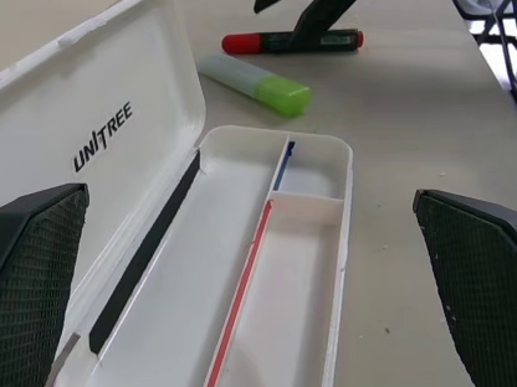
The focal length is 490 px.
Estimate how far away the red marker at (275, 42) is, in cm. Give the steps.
Physical size ≈ 12.4 cm
Opposite edges: (222, 44), (363, 40)
Apparent size = √((363 − 222)² + (44 − 40)²) = 141 px
Distance = focal length × physical size ÷ apparent size = 490 × 12.4 ÷ 141 = 43.1 cm
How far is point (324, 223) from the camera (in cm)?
22.9
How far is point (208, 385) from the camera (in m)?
0.167
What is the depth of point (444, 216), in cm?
9.0
